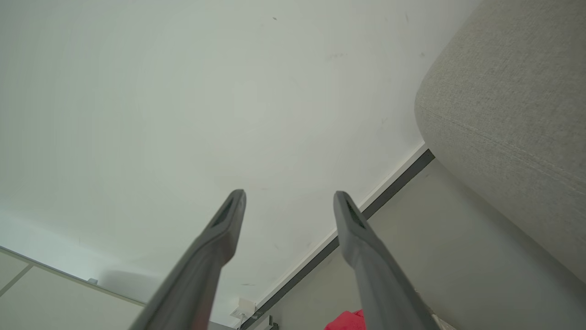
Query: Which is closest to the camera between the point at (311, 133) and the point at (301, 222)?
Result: the point at (311, 133)
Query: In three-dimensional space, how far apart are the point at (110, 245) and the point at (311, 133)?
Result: around 0.889 meters
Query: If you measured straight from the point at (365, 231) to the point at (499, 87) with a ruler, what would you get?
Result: around 0.259 meters
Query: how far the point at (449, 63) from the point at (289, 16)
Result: around 0.365 meters
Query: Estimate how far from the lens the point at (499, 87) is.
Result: around 0.218 meters
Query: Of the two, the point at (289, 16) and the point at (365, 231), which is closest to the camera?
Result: the point at (365, 231)
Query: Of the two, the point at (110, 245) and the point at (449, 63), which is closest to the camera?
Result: the point at (449, 63)
